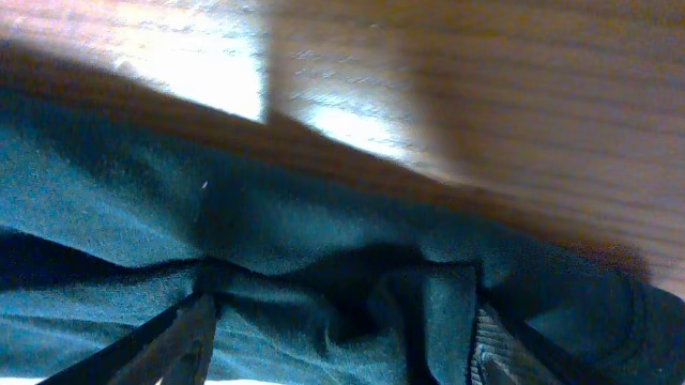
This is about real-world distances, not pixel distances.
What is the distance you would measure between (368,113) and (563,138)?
0.130 ft

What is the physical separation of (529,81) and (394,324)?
0.209 ft

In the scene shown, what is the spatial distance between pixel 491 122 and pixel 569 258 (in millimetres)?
41

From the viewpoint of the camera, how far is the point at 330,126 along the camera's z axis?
0.244 feet

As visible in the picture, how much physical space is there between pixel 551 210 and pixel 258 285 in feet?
0.244

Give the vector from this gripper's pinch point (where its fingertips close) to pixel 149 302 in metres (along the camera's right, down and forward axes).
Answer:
(-0.053, -0.003, 0.003)

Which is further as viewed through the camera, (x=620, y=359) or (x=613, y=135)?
(x=620, y=359)

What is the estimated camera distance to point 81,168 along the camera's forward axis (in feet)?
0.265

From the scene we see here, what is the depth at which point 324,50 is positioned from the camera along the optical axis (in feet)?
0.217

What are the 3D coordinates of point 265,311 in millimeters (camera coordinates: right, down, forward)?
(-20, 33, 93)

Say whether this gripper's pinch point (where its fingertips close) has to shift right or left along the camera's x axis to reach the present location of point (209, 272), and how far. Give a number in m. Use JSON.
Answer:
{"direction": "left", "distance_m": 0.034}

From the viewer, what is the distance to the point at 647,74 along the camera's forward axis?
0.201ft

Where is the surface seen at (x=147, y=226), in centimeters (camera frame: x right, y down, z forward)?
(-4.8, 0.9, 8.7)

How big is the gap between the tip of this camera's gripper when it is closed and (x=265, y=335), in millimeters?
21

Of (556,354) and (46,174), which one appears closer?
(556,354)

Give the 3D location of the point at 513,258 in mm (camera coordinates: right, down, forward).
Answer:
(42, 16, 83)

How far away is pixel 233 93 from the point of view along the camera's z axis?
7.3cm

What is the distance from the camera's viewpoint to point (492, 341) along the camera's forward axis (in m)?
0.078

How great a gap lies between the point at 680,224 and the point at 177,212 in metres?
0.117

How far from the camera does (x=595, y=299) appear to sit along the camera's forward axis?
8.5 centimetres

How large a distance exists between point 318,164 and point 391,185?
1.7cm

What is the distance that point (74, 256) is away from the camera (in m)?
0.100

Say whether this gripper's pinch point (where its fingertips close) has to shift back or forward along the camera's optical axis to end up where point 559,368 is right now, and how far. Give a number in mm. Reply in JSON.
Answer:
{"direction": "back", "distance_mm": 37}

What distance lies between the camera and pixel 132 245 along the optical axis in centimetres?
9.3
